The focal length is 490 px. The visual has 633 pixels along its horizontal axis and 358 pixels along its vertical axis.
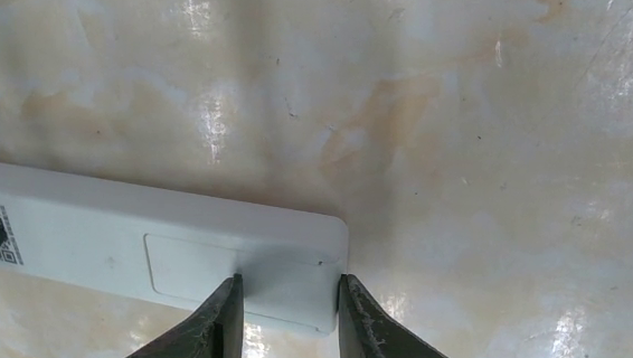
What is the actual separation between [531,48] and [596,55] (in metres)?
0.01

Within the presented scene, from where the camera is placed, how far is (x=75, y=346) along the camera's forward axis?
215 millimetres

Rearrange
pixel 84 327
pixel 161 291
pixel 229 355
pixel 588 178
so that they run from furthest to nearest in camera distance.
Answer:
pixel 84 327
pixel 161 291
pixel 588 178
pixel 229 355

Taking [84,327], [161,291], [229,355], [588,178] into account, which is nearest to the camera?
[229,355]

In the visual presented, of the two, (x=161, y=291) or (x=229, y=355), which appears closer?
(x=229, y=355)

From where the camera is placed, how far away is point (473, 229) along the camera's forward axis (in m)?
0.14

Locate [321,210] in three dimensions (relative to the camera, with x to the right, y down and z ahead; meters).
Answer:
(0.001, 0.010, 0.153)

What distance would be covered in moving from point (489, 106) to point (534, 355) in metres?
0.09

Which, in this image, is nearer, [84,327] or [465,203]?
[465,203]

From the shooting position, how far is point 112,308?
197mm

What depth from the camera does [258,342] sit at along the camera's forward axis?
0.19 meters

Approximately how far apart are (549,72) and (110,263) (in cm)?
14.1

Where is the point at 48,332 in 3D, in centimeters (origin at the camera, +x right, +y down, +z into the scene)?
(-12.5, 7.2, 21.5)

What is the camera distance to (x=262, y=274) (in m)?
0.14

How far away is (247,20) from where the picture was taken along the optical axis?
0.435 feet

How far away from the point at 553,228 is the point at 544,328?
37mm

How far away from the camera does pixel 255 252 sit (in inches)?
5.48

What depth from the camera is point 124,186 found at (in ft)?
0.52

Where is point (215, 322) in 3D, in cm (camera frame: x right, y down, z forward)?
(-2.1, 3.0, 9.9)

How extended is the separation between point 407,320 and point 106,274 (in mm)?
104

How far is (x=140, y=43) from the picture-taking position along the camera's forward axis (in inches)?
5.61

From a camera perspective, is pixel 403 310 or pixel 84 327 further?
pixel 84 327
